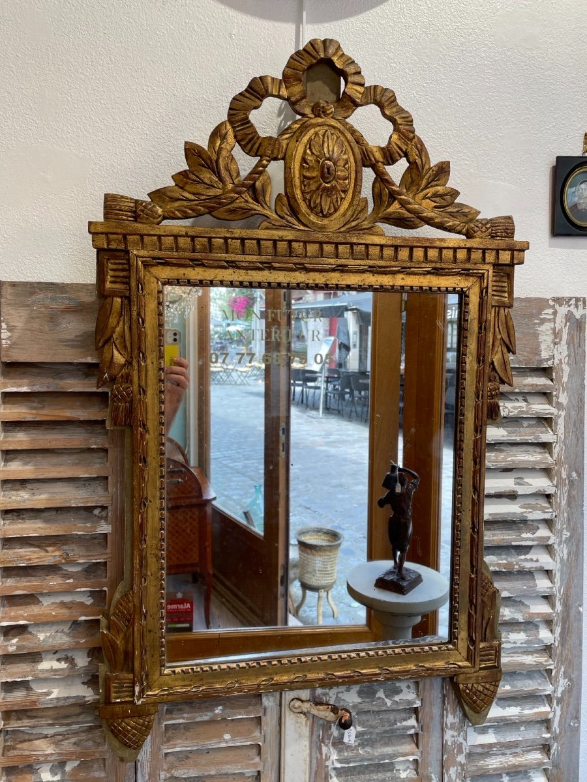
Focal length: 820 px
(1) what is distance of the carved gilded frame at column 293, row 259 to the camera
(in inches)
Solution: 41.6
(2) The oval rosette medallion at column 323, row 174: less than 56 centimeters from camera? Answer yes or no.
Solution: No
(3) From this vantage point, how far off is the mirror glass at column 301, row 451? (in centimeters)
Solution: 110.6
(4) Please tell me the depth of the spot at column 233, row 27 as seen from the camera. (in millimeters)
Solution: 1124
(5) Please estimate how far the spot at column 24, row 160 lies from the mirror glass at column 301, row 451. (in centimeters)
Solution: 52.8
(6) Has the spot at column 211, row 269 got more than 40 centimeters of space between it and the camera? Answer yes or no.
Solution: Yes
